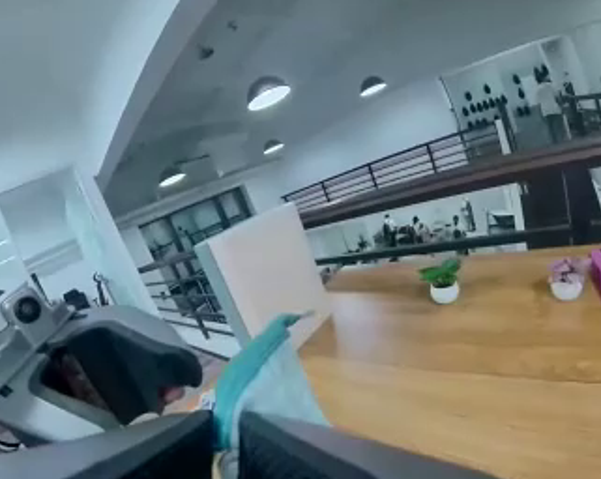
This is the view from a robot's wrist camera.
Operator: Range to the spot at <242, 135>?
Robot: 6.21 m.
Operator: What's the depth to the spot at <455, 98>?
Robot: 6.23 m.
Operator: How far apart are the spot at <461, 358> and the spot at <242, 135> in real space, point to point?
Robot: 6.48 m.
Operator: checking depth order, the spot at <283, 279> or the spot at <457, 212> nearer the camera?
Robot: The spot at <283, 279>.
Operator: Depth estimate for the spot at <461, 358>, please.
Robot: 0.45 m.
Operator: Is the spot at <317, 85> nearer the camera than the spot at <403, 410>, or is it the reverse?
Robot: The spot at <403, 410>.
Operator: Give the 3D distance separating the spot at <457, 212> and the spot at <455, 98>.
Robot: 2.64 m.
